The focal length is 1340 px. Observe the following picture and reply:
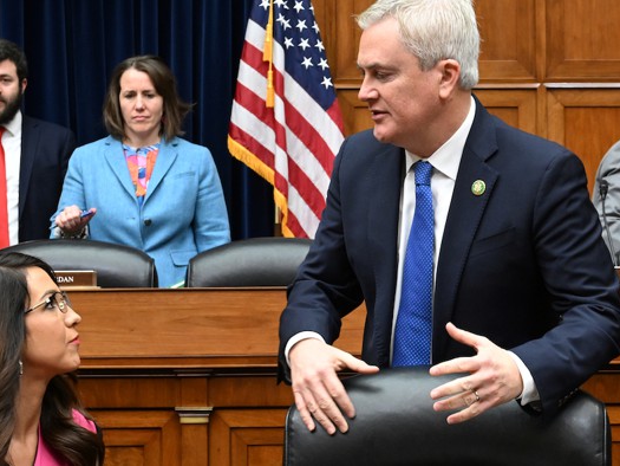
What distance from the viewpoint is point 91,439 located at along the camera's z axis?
2624 millimetres

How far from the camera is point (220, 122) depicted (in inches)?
261

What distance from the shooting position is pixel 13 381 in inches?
96.1

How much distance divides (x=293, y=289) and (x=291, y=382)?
28 cm

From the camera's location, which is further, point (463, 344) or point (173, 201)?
point (173, 201)

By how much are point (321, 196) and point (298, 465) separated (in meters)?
4.20

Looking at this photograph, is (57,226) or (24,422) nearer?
(24,422)

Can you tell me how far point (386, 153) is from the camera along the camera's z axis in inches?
102

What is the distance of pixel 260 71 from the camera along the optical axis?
6.33 m

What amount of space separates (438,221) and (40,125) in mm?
3455

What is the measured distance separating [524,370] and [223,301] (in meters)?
1.76

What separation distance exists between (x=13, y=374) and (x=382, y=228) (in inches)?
28.8

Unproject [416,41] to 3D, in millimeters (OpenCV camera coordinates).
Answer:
(188, -338, 2386)

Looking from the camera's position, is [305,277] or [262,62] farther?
[262,62]

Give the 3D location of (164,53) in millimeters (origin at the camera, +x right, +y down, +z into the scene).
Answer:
(-721, -889, 6636)

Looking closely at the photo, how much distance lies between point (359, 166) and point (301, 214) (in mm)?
3680

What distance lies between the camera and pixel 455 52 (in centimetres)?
241

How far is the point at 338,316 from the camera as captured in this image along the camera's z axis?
260 centimetres

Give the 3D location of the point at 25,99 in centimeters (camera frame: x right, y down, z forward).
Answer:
(-141, -66, 658)

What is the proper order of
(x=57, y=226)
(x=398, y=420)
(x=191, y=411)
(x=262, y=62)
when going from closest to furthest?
(x=398, y=420) → (x=191, y=411) → (x=57, y=226) → (x=262, y=62)

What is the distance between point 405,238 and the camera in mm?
2524

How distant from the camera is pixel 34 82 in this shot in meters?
6.59

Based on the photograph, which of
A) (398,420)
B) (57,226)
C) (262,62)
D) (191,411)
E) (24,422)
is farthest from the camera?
(262,62)
